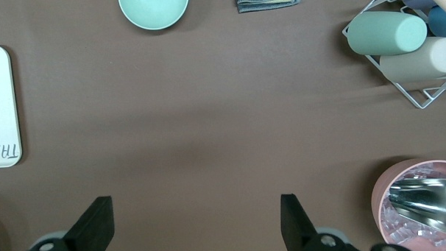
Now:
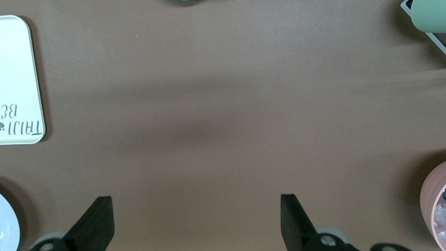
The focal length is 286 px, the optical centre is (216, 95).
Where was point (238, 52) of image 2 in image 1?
[204, 75]
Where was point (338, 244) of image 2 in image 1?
on the gripper
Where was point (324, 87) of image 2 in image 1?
[281, 105]
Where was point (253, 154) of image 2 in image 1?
[221, 168]
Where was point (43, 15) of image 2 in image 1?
[23, 44]
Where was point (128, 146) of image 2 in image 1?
[103, 165]
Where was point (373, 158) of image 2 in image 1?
[329, 168]
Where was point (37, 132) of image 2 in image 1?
[13, 155]
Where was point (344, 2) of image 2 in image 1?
[294, 30]
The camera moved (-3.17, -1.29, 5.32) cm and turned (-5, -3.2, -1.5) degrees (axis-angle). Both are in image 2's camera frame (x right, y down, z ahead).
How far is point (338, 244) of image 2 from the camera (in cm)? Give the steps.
In image 1: it moves with the camera, so can't triangulate
Depth ≈ 10.2 cm
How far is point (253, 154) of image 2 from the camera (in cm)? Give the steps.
In image 1: (221, 168)
Lens distortion: small
Corrected for the turn = (221, 168) rotated by (5, 3.2, 1.5) degrees = (235, 142)
Parallax in x = 235 - 253 = -18 px
Pixels from centre = 235 - 216 = 19 px
Depth = (focal length · move right - pixels from centre · move ahead) / parallax = (286 · (-3.17) - 19 · 5.32) / (-18) = (-906.62 - 101.08) / (-18) = -1007.7 / (-18) = 56.0 cm
